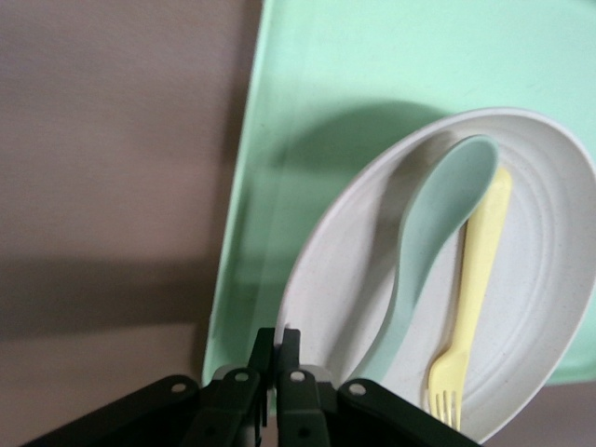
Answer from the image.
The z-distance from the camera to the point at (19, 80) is 5 inches.
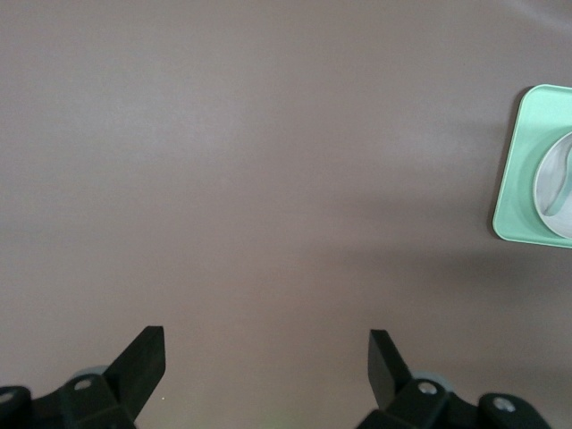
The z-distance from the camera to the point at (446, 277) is 25 inches.
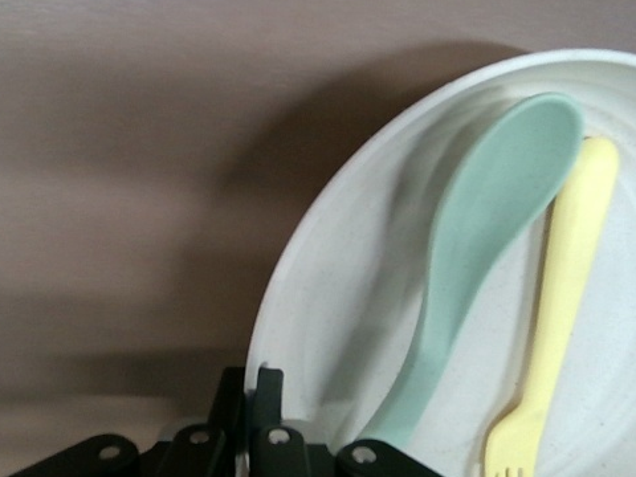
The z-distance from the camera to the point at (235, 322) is 7 inches.
